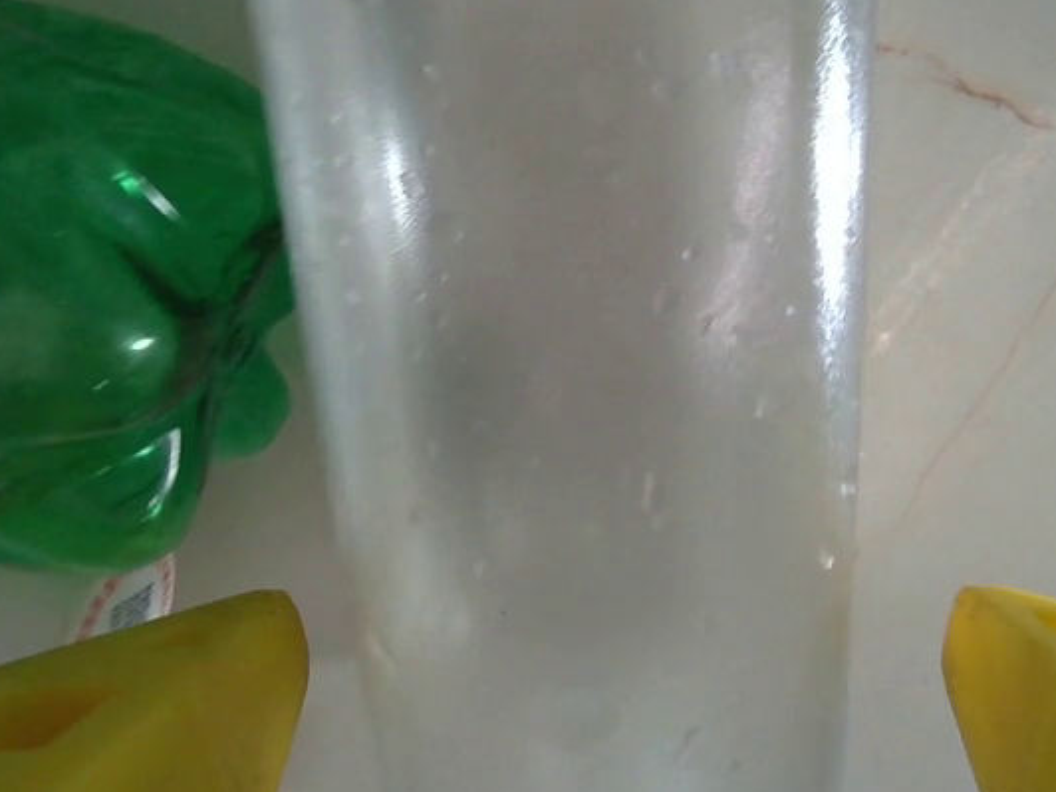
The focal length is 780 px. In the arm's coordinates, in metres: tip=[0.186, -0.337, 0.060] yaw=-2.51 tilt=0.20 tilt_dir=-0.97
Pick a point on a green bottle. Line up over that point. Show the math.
Green bottle: pixel (130, 263)
Going straight down, the gripper lands at: (621, 491)
Gap right in the picture ≈ -0.047 m
Gap up in the picture ≈ 0.047 m
Picture right, in the arm's axes = (cos(yaw), sin(yaw)) = (cos(-2.51), sin(-2.51)) = (-0.807, -0.590)
Picture up, in the arm's axes = (-sin(yaw), cos(yaw)) = (0.590, -0.807)
Move = gap right × picture right + gap up × picture up = -0.047 × (-0.807, -0.590) + 0.047 × (0.590, -0.807) = (0.066, -0.010) m
New position = tip + move = (0.186, -0.337) + (0.066, -0.010) = (0.252, -0.347) m
Distance to move = √(0.066² + (-0.010)²) = 0.067 m
Already lined up (within 0.02 m)? 0.067 ≥ 0.02, so no
